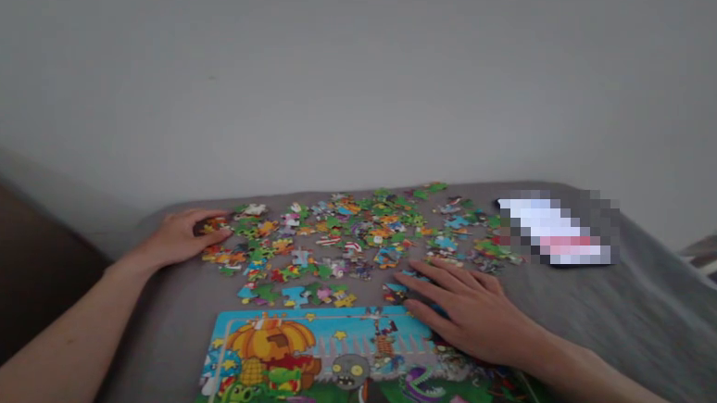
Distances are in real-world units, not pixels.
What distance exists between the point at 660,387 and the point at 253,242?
0.436 m

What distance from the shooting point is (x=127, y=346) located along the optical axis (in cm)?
23.7

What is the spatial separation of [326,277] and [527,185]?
0.386 metres

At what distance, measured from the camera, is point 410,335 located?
0.284 metres

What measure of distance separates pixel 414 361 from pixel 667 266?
0.339m

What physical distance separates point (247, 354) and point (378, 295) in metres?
0.157

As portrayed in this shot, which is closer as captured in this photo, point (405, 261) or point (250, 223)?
point (405, 261)

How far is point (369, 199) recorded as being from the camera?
0.477m

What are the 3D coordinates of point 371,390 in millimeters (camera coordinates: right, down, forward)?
(12, 216, 232)

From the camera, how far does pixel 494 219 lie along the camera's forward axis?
0.451m

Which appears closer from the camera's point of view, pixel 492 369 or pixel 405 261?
pixel 492 369

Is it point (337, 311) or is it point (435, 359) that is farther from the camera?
point (337, 311)

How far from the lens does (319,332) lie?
27.9 centimetres

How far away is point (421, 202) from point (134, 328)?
426mm

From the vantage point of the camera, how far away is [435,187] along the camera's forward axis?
1.655 ft

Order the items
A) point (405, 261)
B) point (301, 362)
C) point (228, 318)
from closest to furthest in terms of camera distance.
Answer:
point (301, 362) < point (228, 318) < point (405, 261)

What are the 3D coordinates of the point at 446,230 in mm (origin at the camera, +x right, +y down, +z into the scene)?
(120, 55, 428)

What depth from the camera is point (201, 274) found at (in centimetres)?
32.8

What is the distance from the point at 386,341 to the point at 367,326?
0.083 feet

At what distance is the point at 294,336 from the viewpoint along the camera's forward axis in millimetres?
270

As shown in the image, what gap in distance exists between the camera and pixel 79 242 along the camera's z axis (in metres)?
0.467

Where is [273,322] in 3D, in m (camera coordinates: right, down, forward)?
(-0.089, 0.169, 0.282)

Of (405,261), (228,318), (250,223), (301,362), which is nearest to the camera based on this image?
(301,362)
